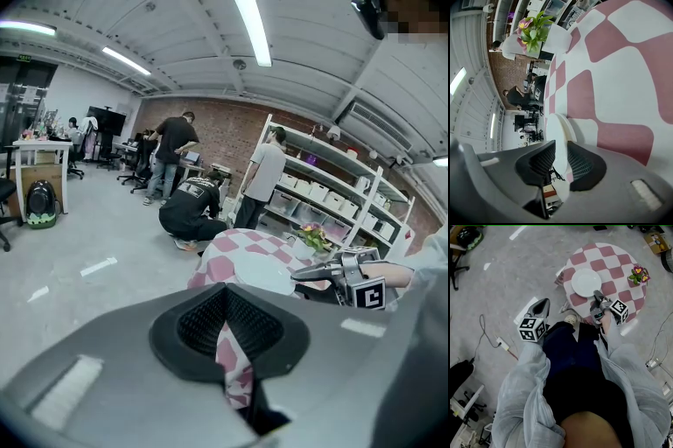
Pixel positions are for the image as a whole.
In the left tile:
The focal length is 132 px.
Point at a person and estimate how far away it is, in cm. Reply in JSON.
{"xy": [187, 210], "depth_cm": 112.8}
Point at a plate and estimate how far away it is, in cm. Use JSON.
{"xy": [263, 275], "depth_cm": 29.3}
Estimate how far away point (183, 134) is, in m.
1.781
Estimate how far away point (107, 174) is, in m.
2.468
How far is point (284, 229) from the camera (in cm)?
248.9
